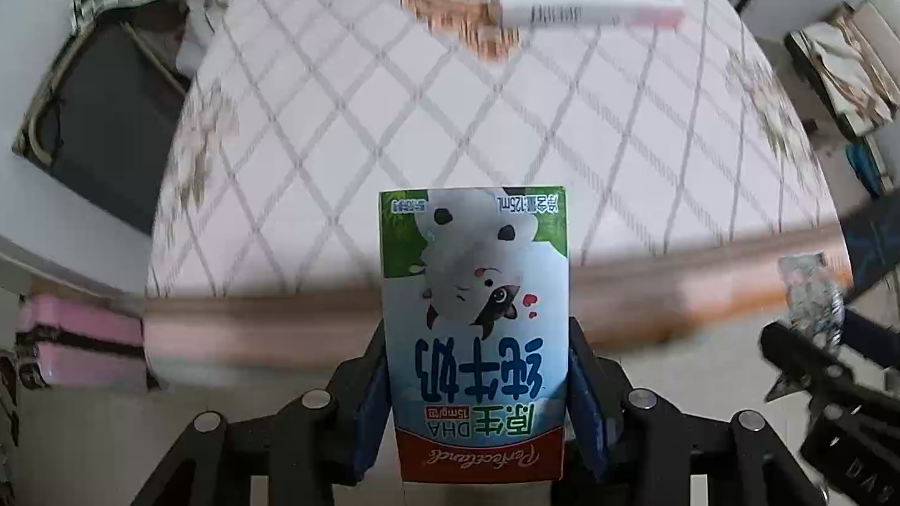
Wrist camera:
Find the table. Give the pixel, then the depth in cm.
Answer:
411,125, 29 centimetres
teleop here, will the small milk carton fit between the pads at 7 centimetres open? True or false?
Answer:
true
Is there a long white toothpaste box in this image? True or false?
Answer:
true
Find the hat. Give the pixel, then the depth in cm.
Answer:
no hat in view
